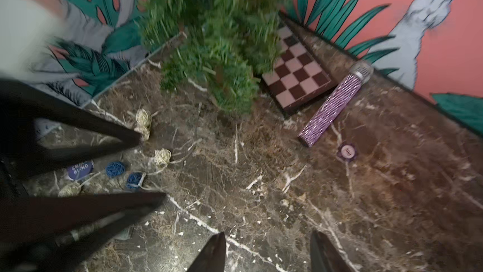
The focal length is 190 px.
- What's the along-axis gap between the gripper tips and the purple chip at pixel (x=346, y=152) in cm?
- 27.7 cm.
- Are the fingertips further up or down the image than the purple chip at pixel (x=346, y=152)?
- Down.
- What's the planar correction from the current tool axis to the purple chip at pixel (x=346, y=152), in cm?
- Right 16.7 cm and down 11.5 cm.
